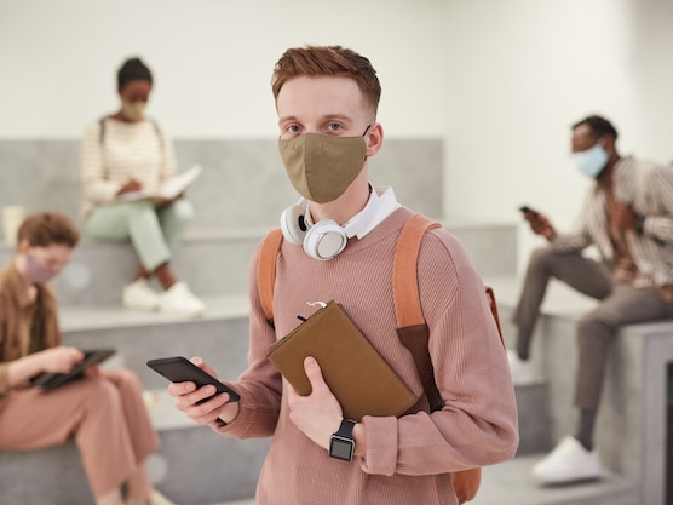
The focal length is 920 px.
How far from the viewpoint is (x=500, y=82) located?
16.5ft

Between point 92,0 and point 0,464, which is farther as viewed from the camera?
point 92,0

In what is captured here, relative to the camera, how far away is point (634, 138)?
4.07m

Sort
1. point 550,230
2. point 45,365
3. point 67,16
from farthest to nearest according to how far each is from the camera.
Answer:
point 67,16, point 550,230, point 45,365

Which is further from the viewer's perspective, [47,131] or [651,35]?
[47,131]

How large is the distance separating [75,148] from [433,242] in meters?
3.87

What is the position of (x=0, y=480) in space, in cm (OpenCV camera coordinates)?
(-107, 72, 293)

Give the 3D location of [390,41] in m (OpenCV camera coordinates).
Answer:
(0.31, -1.22, 5.34)

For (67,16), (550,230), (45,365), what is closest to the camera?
(45,365)

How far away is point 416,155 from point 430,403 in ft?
14.0

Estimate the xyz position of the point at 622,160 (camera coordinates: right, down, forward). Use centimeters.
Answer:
(107, -34, 347)

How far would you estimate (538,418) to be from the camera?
3.78 metres

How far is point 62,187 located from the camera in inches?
188

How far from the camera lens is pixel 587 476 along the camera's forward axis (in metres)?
3.32

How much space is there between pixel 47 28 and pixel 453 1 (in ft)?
7.58

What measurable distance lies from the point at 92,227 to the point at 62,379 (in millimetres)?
1469

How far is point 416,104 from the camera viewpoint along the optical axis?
18.0 feet

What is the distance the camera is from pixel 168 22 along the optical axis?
4947mm

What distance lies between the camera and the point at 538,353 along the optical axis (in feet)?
12.6

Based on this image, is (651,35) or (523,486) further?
(651,35)

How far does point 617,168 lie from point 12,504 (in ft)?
7.95

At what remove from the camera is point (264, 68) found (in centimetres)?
507

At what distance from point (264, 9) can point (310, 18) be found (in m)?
0.27
